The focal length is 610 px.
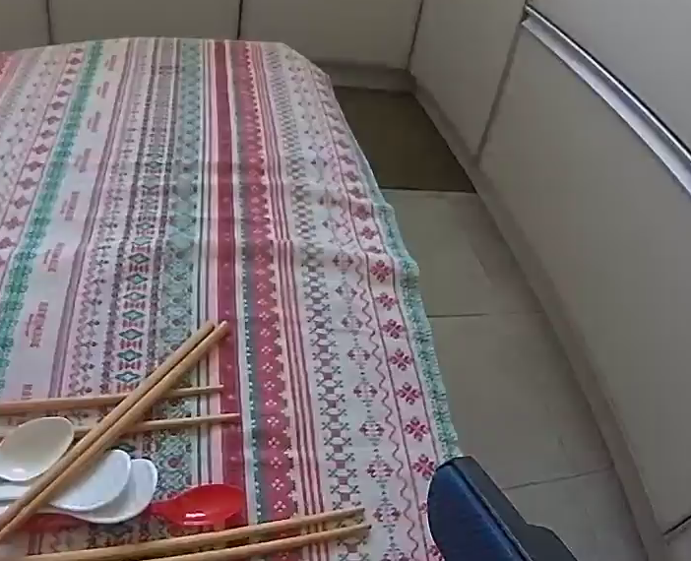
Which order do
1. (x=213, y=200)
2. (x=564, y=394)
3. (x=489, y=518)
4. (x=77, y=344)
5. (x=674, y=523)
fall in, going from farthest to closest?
(x=564, y=394) > (x=674, y=523) > (x=213, y=200) > (x=77, y=344) > (x=489, y=518)

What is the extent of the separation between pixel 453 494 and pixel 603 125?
0.797m

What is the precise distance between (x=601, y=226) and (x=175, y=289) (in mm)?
619

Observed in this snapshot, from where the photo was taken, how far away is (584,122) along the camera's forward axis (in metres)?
0.816

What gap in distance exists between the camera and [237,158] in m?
0.578

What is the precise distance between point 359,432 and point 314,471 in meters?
0.044

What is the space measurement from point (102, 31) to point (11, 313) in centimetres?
95.0

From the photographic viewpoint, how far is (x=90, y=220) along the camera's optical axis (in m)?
0.479

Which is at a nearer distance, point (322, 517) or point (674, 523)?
point (322, 517)

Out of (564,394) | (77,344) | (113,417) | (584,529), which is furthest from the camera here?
(564,394)

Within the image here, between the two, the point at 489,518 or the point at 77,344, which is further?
the point at 77,344

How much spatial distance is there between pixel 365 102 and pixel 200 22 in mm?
428

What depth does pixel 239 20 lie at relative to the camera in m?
1.191

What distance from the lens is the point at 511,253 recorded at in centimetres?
110.2

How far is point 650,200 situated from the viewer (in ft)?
2.312

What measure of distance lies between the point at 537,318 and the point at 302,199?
0.594 metres

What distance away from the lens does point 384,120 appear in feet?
4.395

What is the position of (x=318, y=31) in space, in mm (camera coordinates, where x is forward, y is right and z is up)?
(1255, -37, 546)

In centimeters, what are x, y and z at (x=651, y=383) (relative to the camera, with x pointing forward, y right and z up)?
(70.9, 40.7, -12.6)

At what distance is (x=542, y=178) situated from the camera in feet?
3.056

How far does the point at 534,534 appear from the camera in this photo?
0.091 m

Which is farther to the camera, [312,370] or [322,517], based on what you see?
[312,370]

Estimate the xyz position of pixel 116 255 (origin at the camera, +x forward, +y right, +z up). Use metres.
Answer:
(0.444, -0.176, 0.020)
